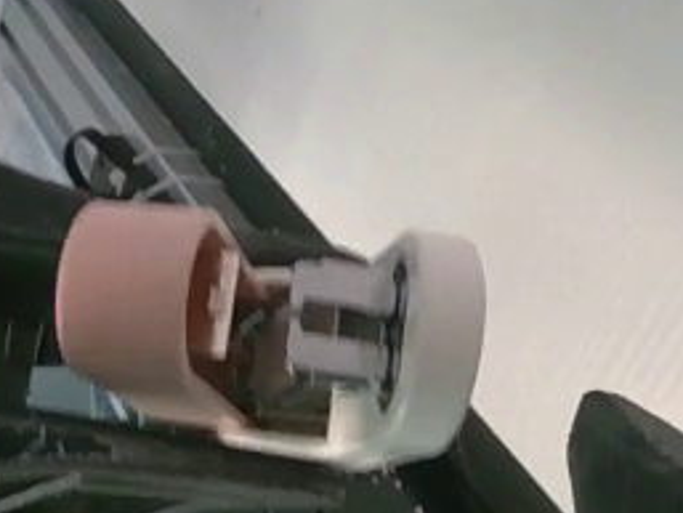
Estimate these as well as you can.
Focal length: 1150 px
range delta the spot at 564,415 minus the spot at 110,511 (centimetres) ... 13
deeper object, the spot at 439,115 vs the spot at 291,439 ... spot at 439,115
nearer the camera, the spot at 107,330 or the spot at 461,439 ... spot at 107,330
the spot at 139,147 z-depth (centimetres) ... 54
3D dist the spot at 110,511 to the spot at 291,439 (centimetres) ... 5
